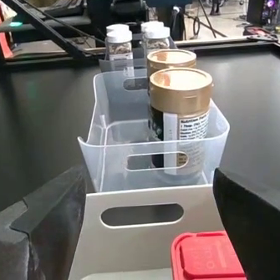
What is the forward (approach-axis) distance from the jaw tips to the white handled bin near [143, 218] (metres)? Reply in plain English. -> Approx. 0.120 meters.
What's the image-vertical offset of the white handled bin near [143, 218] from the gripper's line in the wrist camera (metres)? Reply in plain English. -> That's 0.113 meters down, gripper frame.
